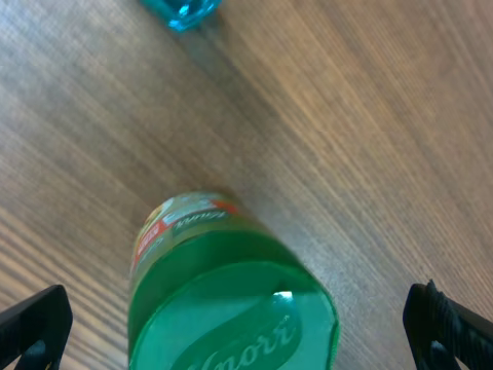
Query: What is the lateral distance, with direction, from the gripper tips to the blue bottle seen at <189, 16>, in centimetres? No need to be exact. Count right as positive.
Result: -2
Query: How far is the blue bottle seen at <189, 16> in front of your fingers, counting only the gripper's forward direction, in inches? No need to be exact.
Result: 3
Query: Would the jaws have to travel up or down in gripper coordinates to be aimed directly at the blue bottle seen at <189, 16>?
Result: up
